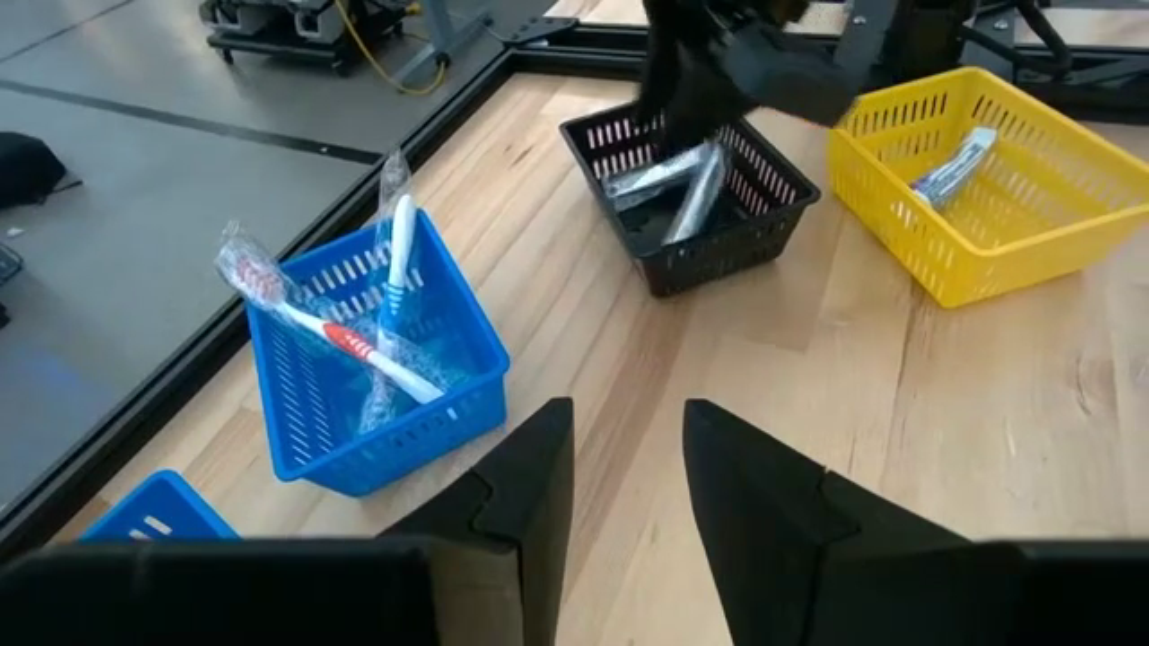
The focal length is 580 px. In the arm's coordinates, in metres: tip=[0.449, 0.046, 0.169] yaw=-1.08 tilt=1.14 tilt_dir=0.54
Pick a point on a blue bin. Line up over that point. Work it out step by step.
Blue bin: at (367, 366)
Where the gripper would land: below the image
Gap right in the image ~ -0.143 m
Gap up in the image ~ 0.148 m
Image right, in the arm's axes = (cos(yaw), sin(yaw)) = (cos(-1.08), sin(-1.08)) = (0.471, -0.882)
Image up, in the arm's axes = (-sin(yaw), cos(yaw)) = (0.882, 0.471)
Move = gap right * image right + gap up * image up = -0.143 * (0.471, -0.882) + 0.148 * (0.882, 0.471) = (0.063, 0.196) m
Goal = tip + move = (0.449, 0.046) + (0.063, 0.196) = (0.512, 0.242) m
Distance to move = sqrt(0.063**2 + 0.196**2) = 0.206 m
Lined up to begin with (within 0.02 m)? 0.206 >= 0.02, so no
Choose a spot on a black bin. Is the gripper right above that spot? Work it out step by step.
Black bin: at (692, 189)
Where the gripper would land: below the image
Gap right in the image ~ 0.053 m
Gap up in the image ~ 0.288 m
Image right, in the arm's axes = (cos(yaw), sin(yaw)) = (cos(-1.08), sin(-1.08)) = (0.471, -0.882)
Image up, in the arm's axes = (-sin(yaw), cos(yaw)) = (0.882, 0.471)
Move = gap right * image right + gap up * image up = 0.053 * (0.471, -0.882) + 0.288 * (0.882, 0.471) = (0.279, 0.089) m
Goal = tip + move = (0.449, 0.046) + (0.279, 0.089) = (0.728, 0.135) m
Distance to move = sqrt(0.279**2 + 0.089**2) = 0.293 m
Lined up (within 0.02 m)? 0.293 >= 0.02, so no
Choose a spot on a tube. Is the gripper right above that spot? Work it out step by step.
Tube: at (950, 164)
Where the gripper would land: below the image
Gap right in the image ~ 0.209 m
Gap up in the image ~ 0.261 m
Image right, in the arm's axes = (cos(yaw), sin(yaw)) = (cos(-1.08), sin(-1.08)) = (0.471, -0.882)
Image up, in the arm's axes = (-sin(yaw), cos(yaw)) = (0.882, 0.471)
Move = gap right * image right + gap up * image up = 0.209 * (0.471, -0.882) + 0.261 * (0.882, 0.471) = (0.329, -0.061) m
Goal = tip + move = (0.449, 0.046) + (0.329, -0.061) = (0.778, -0.015) m
Distance to move = sqrt(0.329**2 + (-0.061)**2) = 0.335 m
Lined up (within 0.02 m)? 0.335 >= 0.02, so no
